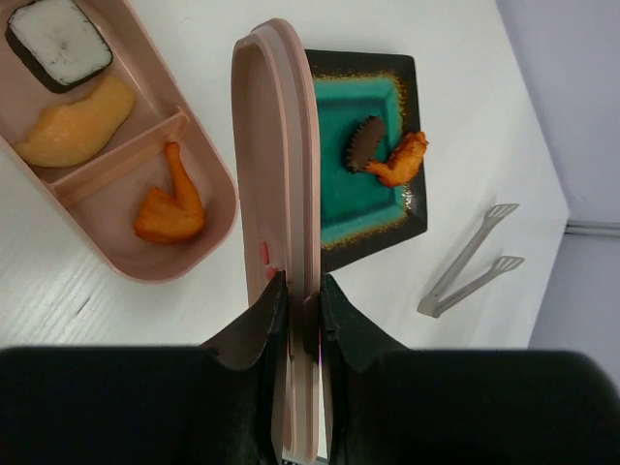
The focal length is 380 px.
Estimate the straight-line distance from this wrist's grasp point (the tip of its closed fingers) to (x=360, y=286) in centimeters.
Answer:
29.9

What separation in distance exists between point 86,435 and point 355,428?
1.67 inches

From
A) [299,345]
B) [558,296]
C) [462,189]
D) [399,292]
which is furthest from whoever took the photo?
[558,296]

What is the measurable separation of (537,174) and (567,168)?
0.397ft

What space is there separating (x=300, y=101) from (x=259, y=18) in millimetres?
272

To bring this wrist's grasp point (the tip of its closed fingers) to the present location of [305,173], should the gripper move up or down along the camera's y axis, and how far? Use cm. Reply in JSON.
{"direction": "up", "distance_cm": 3.7}

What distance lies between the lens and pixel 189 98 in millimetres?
292

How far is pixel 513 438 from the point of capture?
0.098 ft

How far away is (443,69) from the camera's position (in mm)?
515

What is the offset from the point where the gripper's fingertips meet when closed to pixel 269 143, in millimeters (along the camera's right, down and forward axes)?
(-13, -52, -15)

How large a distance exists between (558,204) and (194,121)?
90.7 cm

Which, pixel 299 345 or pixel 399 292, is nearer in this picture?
pixel 299 345

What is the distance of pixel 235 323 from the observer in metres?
0.095

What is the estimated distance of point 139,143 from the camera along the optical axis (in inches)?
9.69

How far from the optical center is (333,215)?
15.27 inches

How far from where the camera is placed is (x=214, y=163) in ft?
0.892

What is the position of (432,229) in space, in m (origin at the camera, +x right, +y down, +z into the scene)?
(0.169, -0.010, 0.527)

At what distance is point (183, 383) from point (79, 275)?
10.46 inches

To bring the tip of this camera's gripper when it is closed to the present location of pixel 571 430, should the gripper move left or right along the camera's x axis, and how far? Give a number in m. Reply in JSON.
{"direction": "right", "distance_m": 0.023}

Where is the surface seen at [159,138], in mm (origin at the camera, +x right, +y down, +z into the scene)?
(-105, -68, 260)

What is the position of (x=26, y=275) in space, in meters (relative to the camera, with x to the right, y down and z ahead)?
(-0.179, 0.025, 0.235)

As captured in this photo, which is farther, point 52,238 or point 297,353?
point 52,238

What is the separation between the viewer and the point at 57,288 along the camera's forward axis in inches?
9.70

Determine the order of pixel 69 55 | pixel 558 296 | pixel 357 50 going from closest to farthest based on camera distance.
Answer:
pixel 69 55, pixel 357 50, pixel 558 296

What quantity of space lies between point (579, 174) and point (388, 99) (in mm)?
649

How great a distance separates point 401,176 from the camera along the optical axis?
1.408 feet

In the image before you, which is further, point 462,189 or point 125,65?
point 462,189
